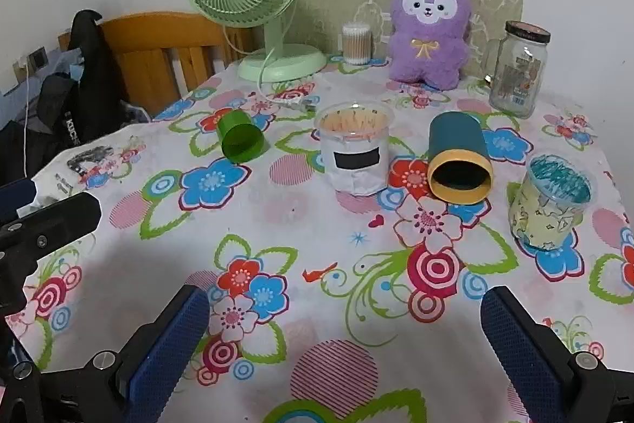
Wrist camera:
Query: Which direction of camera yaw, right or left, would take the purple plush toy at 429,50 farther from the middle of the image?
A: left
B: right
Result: A
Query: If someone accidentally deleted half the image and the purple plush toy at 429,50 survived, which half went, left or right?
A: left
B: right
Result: A
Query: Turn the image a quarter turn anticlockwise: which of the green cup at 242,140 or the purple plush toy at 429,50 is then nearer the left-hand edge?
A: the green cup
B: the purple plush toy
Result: B
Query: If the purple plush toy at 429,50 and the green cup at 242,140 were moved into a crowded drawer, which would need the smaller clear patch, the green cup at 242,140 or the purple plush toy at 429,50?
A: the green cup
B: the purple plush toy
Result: A
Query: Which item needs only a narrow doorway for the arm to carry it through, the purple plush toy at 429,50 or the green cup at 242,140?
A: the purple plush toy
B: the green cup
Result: B
